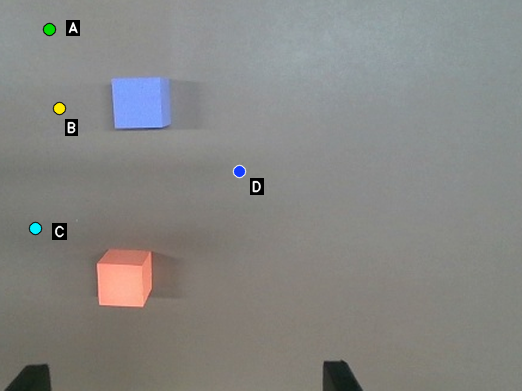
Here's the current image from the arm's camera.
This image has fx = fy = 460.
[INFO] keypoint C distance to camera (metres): 0.642
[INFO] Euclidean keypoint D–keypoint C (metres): 0.308
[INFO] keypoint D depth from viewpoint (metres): 0.629
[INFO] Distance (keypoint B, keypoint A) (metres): 0.102
